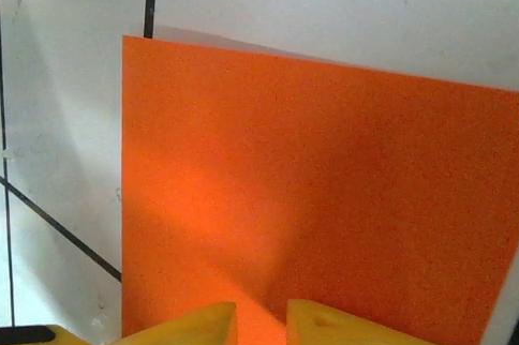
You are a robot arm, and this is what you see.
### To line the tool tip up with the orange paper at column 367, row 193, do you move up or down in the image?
up

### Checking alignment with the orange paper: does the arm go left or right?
right

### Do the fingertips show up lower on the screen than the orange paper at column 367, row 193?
yes

